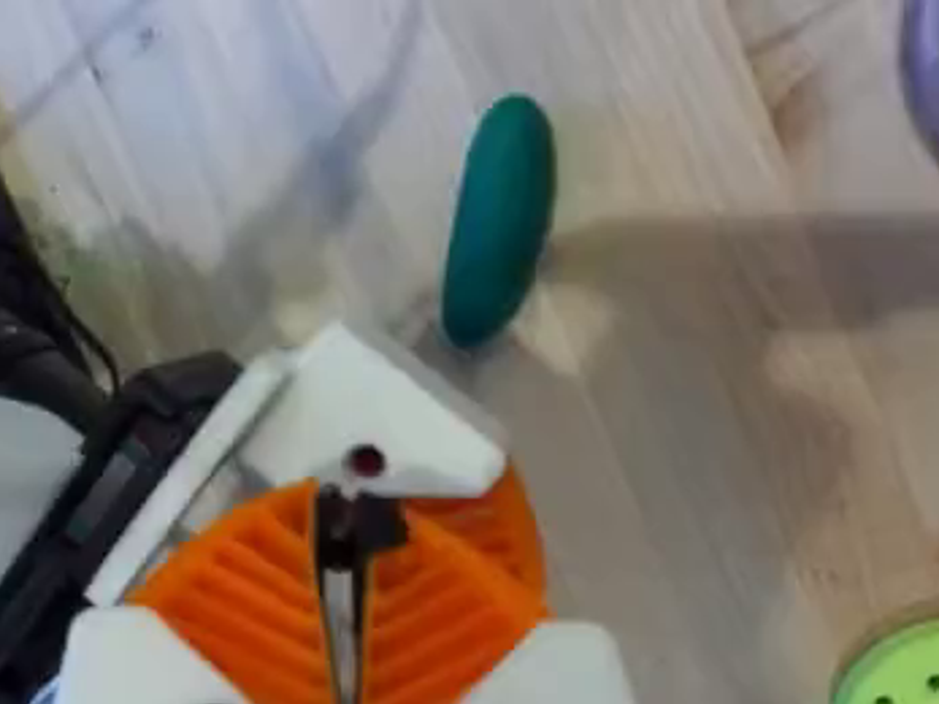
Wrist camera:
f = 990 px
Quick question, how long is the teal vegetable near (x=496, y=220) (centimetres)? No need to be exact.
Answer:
9 centimetres.
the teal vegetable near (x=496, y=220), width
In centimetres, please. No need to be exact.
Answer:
4 centimetres.
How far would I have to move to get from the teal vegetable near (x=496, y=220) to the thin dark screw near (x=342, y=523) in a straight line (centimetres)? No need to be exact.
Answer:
20 centimetres.
